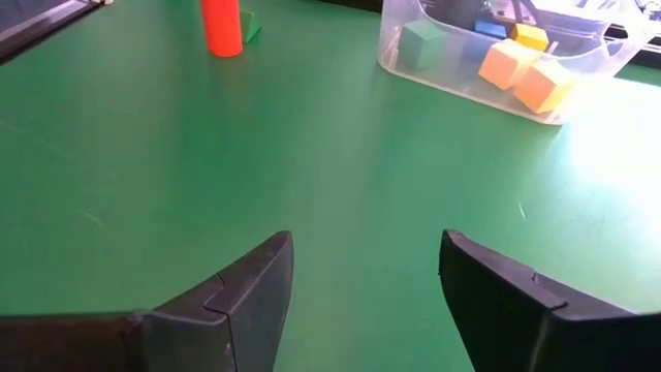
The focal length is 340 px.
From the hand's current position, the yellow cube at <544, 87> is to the right.
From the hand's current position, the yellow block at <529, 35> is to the right.
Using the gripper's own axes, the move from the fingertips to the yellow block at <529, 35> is 17.5cm to the right, 8.0cm up and 25.8cm forward.
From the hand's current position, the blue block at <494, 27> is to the right.
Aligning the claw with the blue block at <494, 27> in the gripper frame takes 15.2cm to the right and 8.9cm up.
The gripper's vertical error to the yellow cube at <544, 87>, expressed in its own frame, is 3.6cm up.
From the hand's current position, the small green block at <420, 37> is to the right.
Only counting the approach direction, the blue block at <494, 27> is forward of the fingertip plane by 28.8cm.
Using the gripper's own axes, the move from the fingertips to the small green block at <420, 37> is 6.0cm to the right, 7.5cm up and 21.4cm forward.
